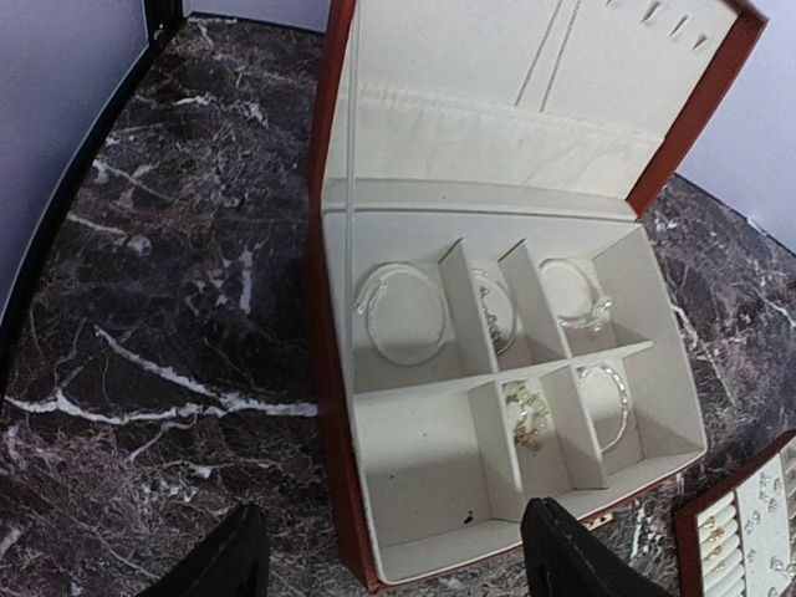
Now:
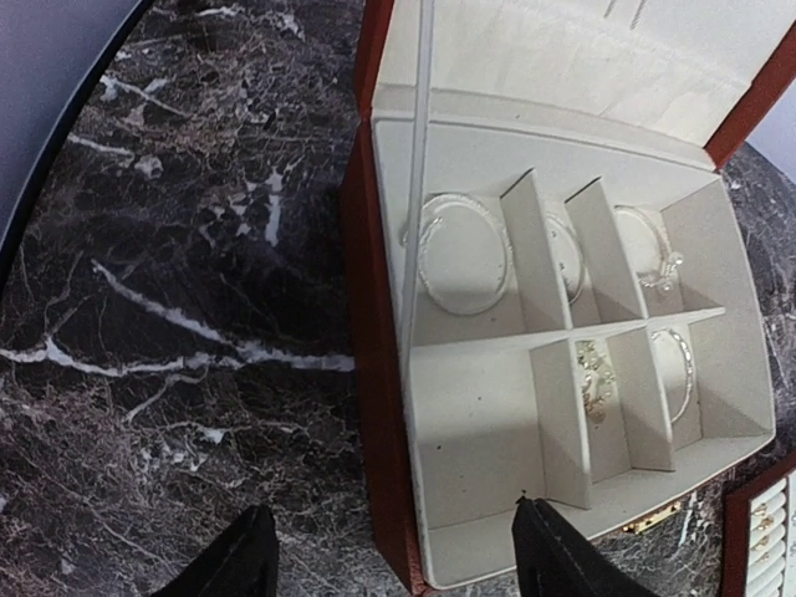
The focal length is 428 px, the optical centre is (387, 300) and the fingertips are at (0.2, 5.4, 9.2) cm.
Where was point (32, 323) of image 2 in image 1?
[43, 379]
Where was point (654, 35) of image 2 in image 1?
[563, 113]
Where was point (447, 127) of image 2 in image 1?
[383, 212]
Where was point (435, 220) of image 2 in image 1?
[381, 287]
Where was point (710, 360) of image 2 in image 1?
[644, 388]
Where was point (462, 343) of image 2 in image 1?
[401, 389]
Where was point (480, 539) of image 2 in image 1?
[429, 550]
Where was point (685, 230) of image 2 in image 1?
[613, 275]
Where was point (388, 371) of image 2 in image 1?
[340, 414]
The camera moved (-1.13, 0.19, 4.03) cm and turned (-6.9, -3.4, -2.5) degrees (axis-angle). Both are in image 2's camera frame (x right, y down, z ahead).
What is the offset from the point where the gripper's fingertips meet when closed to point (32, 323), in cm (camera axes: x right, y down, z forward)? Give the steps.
Same point in image 1: (43, 379)
Lens distortion: too large to triangulate
Depth by eye ~ 15.4 cm
Right of the camera ~ -16.9 cm
Down from the camera ~ 1.1 cm
Offset = (right, down, depth) - fingertips = (-16.9, 1.1, 15.4) - (0.2, 5.4, 9.2) = (-17.1, -4.3, 6.2) cm
If I closed now, would that point be between the fingertips? no
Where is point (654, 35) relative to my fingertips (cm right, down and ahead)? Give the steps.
Same point in image 1: (563, 113)
Lens distortion: too large to triangulate
Depth by eye ~ 14.1 cm
Right of the camera ~ 12.1 cm
Down from the camera ~ -12.0 cm
Offset = (right, down, depth) - fingertips = (12.1, -12.0, 14.1) - (0.2, 5.4, 9.2) = (11.9, -17.4, 4.9) cm
If I closed now, would that point be between the fingertips? no
